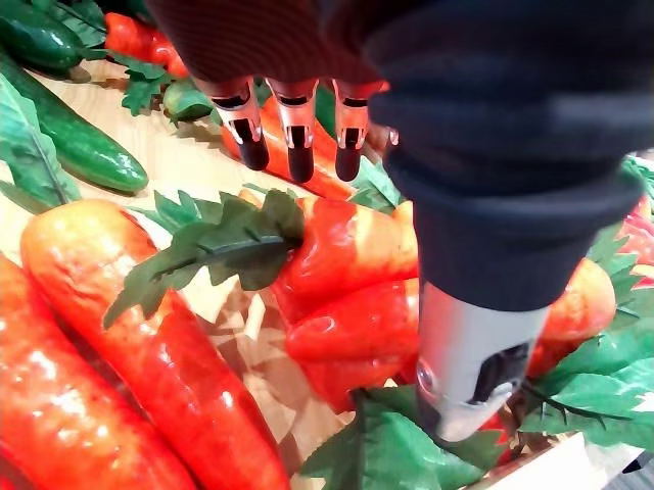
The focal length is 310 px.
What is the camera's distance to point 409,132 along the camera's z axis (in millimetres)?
55

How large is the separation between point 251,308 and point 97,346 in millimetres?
98

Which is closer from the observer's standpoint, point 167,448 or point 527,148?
point 527,148

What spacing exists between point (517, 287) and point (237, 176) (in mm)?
331

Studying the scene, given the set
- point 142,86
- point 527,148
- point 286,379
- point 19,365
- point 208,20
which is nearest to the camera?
point 527,148

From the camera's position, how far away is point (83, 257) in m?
0.133

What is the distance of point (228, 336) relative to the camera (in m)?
0.204

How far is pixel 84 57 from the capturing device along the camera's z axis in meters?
0.329

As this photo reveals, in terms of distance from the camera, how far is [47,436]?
0.110m

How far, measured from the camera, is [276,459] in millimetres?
140

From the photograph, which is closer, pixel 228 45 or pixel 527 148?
pixel 527 148

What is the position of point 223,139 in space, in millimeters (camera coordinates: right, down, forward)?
(-132, -135, 364)

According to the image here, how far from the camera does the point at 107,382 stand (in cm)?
13.9

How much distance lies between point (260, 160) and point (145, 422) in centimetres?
12.5

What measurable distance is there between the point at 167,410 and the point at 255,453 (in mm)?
42

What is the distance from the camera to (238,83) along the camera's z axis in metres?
0.105

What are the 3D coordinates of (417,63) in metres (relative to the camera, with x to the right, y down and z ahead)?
(0.013, -0.031, 0.050)

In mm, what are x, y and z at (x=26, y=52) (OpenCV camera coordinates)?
(-311, -203, 304)

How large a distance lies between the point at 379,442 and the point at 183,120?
14.80 inches

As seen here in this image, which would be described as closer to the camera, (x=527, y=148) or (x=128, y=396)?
(x=527, y=148)

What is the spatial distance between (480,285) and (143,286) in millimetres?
115

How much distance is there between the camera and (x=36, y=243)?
0.428 ft

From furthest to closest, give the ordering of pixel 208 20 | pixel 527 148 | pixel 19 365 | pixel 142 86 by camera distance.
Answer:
pixel 142 86 > pixel 19 365 > pixel 208 20 > pixel 527 148
